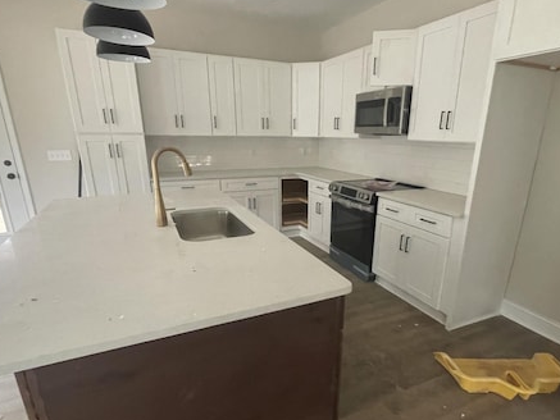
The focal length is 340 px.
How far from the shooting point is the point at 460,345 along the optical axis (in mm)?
2276

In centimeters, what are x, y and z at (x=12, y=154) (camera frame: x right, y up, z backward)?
(-285, 57, -400)

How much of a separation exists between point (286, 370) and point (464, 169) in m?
2.54

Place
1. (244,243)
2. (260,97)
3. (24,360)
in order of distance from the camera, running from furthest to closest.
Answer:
(260,97) → (244,243) → (24,360)

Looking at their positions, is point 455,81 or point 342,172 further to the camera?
point 342,172

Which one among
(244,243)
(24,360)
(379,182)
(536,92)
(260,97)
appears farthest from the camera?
(260,97)

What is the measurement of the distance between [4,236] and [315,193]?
3.63 metres

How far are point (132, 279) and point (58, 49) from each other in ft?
12.1

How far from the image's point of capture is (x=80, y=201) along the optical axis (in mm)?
2450

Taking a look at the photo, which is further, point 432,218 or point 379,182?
point 379,182

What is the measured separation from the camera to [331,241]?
394 cm

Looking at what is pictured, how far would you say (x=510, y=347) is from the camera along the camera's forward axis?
2.22 m

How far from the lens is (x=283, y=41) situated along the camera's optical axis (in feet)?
15.9

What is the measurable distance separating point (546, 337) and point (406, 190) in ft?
5.40

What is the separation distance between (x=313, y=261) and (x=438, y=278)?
164 cm

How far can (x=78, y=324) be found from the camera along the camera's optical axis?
95 centimetres

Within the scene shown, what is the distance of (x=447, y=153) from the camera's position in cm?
307

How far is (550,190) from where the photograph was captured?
2.34 m

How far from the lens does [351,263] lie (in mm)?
3562

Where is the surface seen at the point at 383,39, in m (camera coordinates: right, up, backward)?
(0.96, 1.53, -3.17)

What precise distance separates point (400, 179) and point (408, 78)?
1.06 metres

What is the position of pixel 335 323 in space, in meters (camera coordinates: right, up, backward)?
(0.21, -0.43, -1.22)
